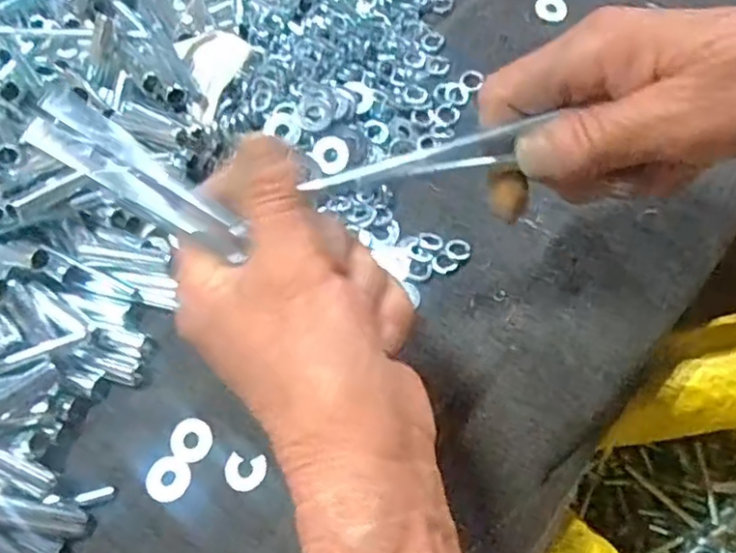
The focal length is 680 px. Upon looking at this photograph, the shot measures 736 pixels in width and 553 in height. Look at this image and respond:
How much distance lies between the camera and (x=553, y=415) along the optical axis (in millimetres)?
294

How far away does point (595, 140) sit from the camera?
0.230 metres

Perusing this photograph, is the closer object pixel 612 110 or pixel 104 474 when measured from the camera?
pixel 612 110

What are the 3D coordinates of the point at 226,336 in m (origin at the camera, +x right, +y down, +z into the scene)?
(-0.045, 0.019, 0.218)

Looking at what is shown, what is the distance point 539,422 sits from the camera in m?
0.293

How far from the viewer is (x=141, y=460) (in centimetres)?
31.0

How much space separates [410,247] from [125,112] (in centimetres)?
16.7

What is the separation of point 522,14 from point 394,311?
238 millimetres

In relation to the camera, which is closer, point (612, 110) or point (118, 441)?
point (612, 110)

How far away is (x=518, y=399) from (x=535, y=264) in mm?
69

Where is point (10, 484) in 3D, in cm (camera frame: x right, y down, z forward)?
(-15.2, 8.8, 28.9)

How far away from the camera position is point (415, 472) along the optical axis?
20.8cm

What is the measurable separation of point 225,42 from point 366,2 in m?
0.086

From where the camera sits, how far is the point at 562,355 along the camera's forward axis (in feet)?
1.004

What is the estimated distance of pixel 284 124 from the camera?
0.346 meters

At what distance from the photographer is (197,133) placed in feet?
1.174

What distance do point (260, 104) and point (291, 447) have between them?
205 millimetres

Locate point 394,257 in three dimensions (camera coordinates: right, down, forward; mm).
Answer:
(13, -9, 338)

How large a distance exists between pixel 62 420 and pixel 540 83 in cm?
25.1

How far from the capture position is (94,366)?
0.319 meters

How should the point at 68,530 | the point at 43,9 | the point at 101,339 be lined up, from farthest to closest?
1. the point at 43,9
2. the point at 101,339
3. the point at 68,530

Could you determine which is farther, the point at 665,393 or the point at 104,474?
the point at 665,393

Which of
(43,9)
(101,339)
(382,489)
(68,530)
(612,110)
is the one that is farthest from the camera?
(43,9)
